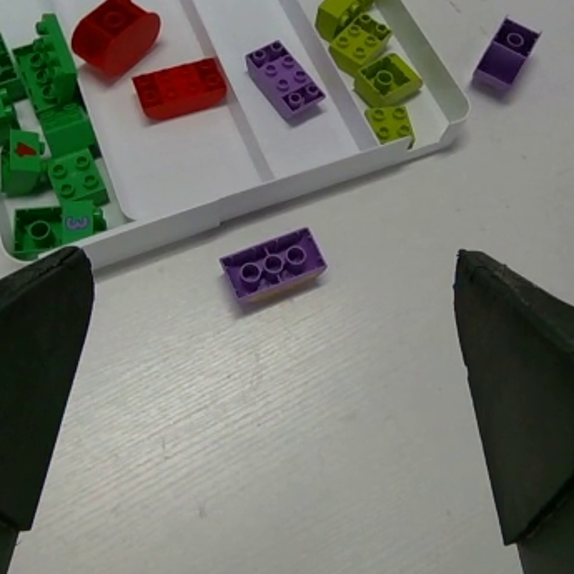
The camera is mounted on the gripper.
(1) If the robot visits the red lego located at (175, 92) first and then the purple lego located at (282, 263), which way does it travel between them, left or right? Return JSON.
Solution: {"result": "right"}
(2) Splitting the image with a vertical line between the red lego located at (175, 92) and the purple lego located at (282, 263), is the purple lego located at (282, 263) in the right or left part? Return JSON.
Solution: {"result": "right"}
